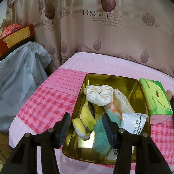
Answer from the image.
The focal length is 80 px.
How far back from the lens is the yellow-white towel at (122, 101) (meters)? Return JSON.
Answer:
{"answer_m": 0.181}
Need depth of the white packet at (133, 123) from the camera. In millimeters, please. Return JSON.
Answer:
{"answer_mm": 133}
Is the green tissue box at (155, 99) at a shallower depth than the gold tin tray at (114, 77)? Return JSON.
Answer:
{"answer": true}
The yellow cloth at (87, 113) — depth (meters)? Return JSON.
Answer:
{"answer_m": 0.161}
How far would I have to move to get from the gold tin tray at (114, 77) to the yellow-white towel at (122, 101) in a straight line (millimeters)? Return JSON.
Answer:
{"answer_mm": 99}
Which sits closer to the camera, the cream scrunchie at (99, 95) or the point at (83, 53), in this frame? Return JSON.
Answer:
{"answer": "cream scrunchie at (99, 95)"}
